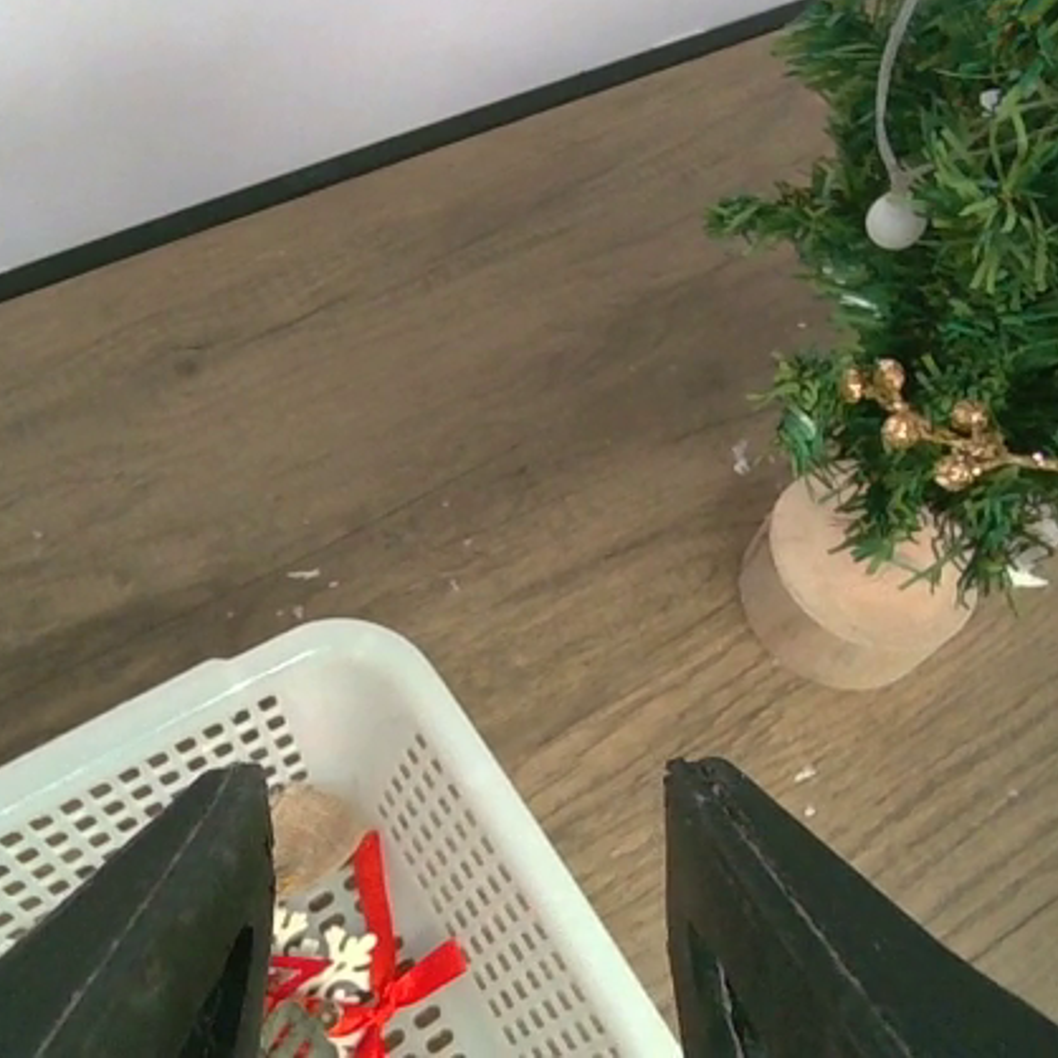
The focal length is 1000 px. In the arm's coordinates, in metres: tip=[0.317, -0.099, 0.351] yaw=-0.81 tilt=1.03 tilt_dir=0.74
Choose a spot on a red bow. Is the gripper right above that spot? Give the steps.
Red bow: pixel (441, 968)
Where the gripper would land: (439, 1046)
Gap right in the image ≈ 0.000 m
Gap up in the image ≈ 0.025 m
Image right, in the arm's axes = (cos(yaw), sin(yaw)) = (cos(-0.81), sin(-0.81)) = (0.689, -0.724)
Image up, in the arm's axes = (-sin(yaw), cos(yaw)) = (0.724, 0.689)
Move = gap right × image right + gap up × image up = 0.000 × (0.689, -0.724) + 0.025 × (0.724, 0.689) = (0.018, 0.017) m
Target = tip + move = (0.317, -0.099) + (0.018, 0.017) = (0.335, -0.082) m
Distance to move = √(0.018² + 0.017²) = 0.025 m
Lined up (within 0.02 m)? 0.025 ≥ 0.02, so no
